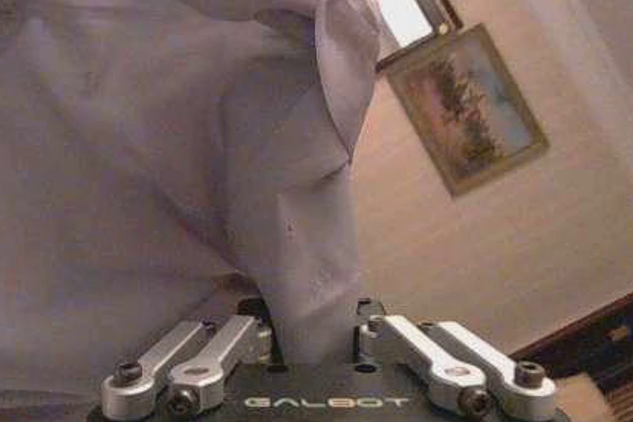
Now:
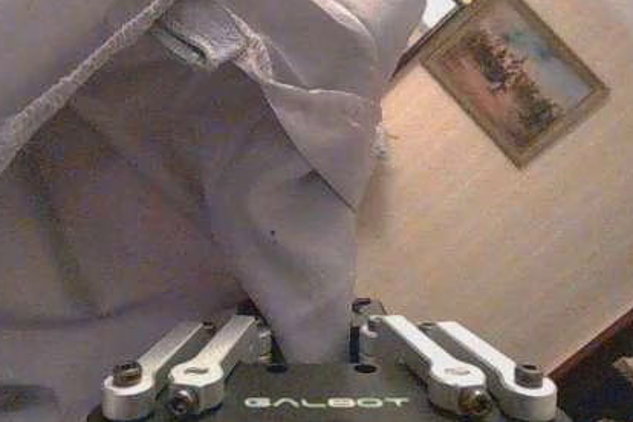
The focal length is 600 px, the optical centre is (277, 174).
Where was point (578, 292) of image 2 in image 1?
[478, 323]
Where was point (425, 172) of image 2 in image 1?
[366, 179]
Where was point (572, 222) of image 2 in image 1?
[488, 257]
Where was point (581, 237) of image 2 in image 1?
[492, 273]
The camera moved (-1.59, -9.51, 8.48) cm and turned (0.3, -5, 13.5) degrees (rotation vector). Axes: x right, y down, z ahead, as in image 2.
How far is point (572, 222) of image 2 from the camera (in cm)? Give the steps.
Match in image 1: (488, 257)
Lens distortion: small
Corrected for the turn = (488, 257) rotated by (-0.3, 5, -13.5) degrees = (563, 204)
Disparity in y = 204 - 222 = -18 px
Pixels from centre = 204 - 174 = 30 px
Depth = (focal length * move down - pixels from centre * move ahead) / disparity = (600 * (-9.51) - 30 * 8.48) / (-18) = (-5706 - 254.4) / (-18) = -5960.4 / (-18) = 331.1 cm
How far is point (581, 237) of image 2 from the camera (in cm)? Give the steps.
Match in image 1: (492, 273)
Lens distortion: small
Corrected for the turn = (492, 273) rotated by (-0.3, 5, -13.5) degrees = (571, 219)
Disparity in y = 219 - 237 = -18 px
Pixels from centre = 219 - 174 = 45 px
Depth = (focal length * move down - pixels from centre * move ahead) / disparity = (600 * (-9.51) - 45 * 8.48) / (-18) = (-5706 - 381.6) / (-18) = -6087.6 / (-18) = 338.2 cm
